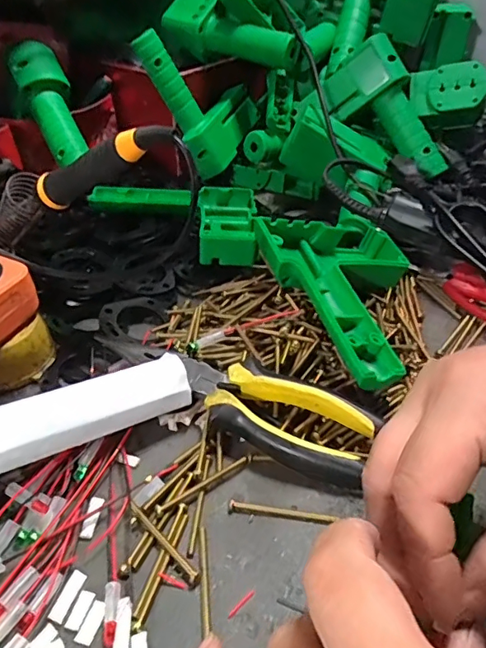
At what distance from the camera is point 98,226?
440 millimetres

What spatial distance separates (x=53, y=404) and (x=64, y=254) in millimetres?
186

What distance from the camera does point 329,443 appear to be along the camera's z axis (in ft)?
0.956

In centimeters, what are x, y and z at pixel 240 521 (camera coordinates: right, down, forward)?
(-0.1, 10.3, 26.0)

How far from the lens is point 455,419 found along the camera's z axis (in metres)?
0.157

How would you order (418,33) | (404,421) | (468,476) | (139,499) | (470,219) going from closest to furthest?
(468,476), (404,421), (139,499), (470,219), (418,33)

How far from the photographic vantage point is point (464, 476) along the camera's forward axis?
0.501ft

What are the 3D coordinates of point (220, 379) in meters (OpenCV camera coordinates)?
(-0.014, 0.034, 0.303)

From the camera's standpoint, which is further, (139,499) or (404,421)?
(139,499)

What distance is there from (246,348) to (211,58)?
0.383 meters

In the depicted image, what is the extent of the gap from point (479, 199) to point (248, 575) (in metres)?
0.431

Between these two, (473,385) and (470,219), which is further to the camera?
(470,219)

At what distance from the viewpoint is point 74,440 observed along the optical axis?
0.865 feet

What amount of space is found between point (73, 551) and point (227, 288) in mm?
219

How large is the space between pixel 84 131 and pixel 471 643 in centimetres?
58.7

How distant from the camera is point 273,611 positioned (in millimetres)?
226

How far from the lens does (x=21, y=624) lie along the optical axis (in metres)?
0.219

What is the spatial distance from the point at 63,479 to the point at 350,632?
19.0 cm

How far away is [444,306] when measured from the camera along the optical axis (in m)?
0.399

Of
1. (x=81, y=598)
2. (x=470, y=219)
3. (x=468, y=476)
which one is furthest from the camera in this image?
(x=470, y=219)

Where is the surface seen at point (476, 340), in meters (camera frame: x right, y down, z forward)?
(0.174, 0.012, 0.372)

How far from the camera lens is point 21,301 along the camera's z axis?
1.016 ft

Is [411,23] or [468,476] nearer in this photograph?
[468,476]
